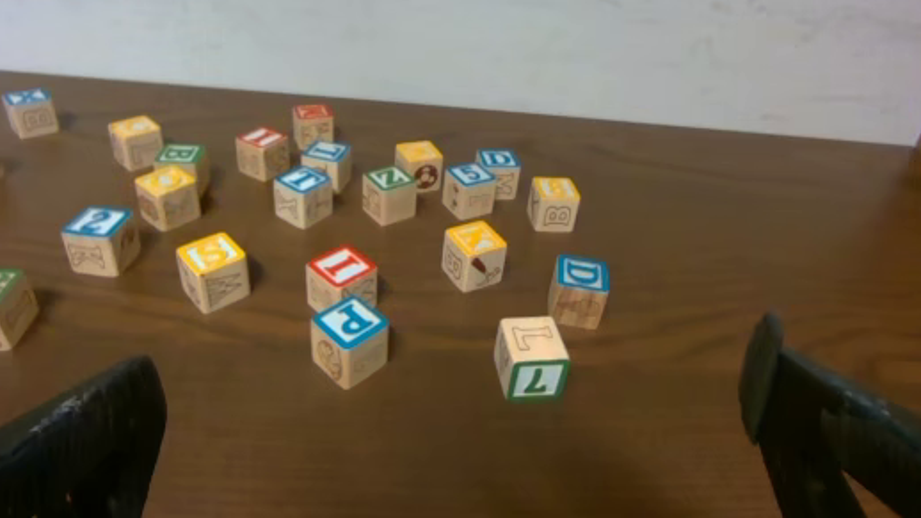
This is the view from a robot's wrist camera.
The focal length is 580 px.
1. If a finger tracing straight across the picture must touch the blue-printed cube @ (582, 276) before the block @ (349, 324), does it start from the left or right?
right
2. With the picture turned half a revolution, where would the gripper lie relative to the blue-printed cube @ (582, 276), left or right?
right
